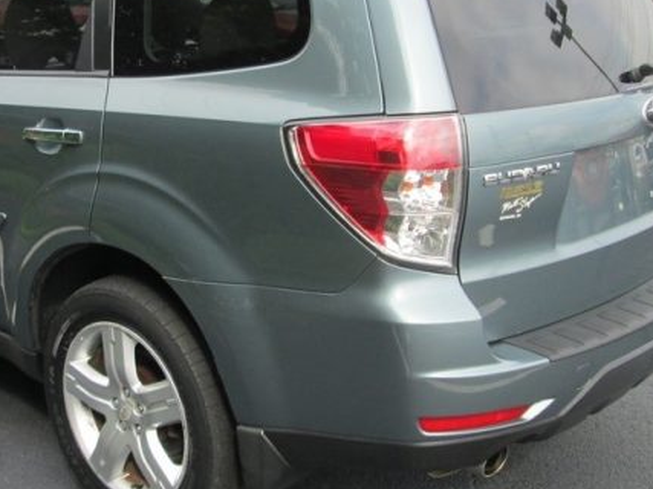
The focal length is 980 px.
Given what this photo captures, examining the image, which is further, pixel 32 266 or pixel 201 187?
pixel 32 266

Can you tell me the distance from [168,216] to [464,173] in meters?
0.79

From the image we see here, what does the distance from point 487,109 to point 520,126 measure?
110mm

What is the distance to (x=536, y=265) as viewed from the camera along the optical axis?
2535 mm

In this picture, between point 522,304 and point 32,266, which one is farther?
point 32,266

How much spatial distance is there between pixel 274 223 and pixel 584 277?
87cm

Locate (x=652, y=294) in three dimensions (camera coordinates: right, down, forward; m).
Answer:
(0.93, 0.14, 2.97)

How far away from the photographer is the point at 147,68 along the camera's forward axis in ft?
9.00

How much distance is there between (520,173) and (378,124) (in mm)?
398

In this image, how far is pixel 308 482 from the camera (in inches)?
131

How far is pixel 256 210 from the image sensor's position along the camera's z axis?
2424mm

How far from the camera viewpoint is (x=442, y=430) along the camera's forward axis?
7.84 ft

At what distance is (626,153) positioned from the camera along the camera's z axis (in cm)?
283

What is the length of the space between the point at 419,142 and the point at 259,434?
0.87 metres

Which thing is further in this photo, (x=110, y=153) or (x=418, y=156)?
(x=110, y=153)

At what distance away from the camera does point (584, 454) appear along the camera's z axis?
3590mm

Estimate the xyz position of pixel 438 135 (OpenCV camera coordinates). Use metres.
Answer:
(0.25, -0.25, 2.30)

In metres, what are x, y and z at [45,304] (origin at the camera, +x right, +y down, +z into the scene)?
(-0.91, 0.20, 3.11)

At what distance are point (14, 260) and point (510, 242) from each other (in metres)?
1.58

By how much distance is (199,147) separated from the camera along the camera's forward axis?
8.26 ft

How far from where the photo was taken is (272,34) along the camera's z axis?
2508mm
